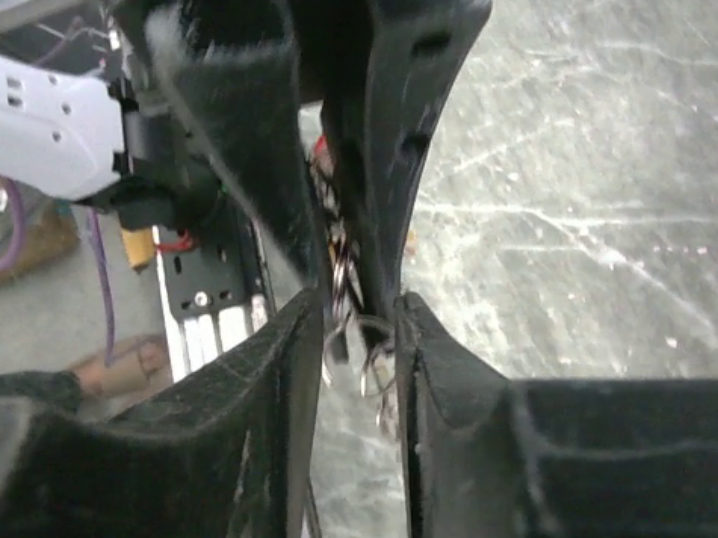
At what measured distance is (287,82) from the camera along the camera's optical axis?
98mm

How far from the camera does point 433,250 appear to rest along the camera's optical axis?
0.464 metres

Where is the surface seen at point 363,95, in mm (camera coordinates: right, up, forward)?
(1, 34, 116)

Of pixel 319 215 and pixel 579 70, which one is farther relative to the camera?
pixel 579 70

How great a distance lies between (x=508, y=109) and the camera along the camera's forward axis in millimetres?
463

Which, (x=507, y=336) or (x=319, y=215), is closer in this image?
(x=319, y=215)

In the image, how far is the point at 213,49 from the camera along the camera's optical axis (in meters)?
0.088

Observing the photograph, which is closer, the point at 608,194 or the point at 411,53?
the point at 411,53

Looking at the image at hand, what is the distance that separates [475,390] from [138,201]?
35.0 cm

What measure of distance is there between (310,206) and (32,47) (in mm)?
644

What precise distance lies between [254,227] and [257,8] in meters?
0.424

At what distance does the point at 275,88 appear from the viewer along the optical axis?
0.099m

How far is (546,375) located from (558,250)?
0.094 meters

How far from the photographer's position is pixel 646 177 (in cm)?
43.2

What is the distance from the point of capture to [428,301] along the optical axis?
46.0 centimetres

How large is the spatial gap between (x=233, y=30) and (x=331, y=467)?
0.418 m

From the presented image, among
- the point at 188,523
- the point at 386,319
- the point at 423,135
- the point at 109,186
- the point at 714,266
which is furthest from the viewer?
the point at 714,266

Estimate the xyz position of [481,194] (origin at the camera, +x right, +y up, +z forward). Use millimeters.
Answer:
(96, 59, 460)

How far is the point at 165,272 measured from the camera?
50.5 centimetres

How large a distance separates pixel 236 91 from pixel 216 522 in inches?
2.56

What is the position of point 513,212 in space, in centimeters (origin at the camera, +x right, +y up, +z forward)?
(11.9, 4.4, 45.3)

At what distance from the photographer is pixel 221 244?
0.498 metres

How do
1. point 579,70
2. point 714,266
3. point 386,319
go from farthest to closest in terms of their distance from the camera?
point 579,70 → point 714,266 → point 386,319
